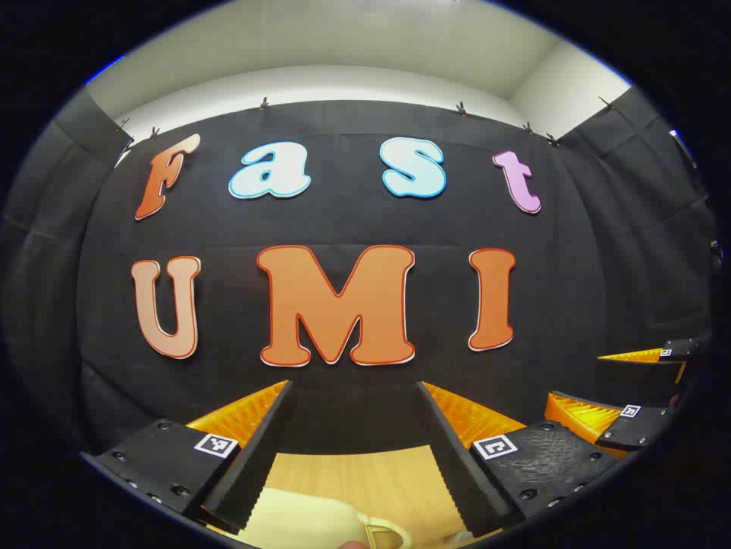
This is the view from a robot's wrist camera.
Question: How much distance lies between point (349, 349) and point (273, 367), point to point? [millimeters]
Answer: 185 mm

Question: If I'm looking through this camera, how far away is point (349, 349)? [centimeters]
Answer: 52.1 cm

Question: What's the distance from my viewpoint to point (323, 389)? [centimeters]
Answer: 50.3 cm

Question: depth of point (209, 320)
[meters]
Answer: 0.488 m

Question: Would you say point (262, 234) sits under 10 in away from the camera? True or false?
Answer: false

